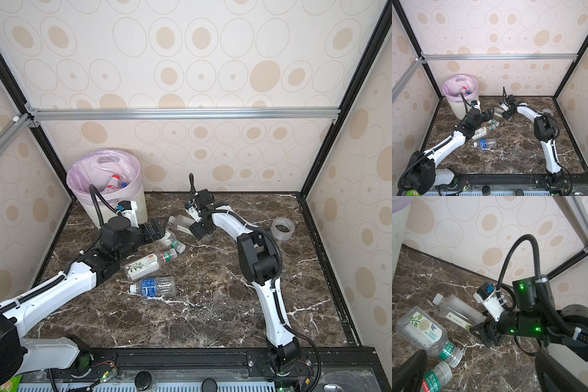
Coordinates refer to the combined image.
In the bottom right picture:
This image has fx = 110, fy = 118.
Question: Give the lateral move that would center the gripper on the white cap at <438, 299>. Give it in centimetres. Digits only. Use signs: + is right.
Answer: -11.5

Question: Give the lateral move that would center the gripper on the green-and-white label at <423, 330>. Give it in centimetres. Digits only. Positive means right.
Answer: -12.2

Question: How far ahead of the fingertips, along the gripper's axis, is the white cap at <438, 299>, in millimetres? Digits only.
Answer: 208

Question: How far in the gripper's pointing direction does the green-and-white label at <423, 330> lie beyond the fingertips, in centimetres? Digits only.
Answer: 12.0

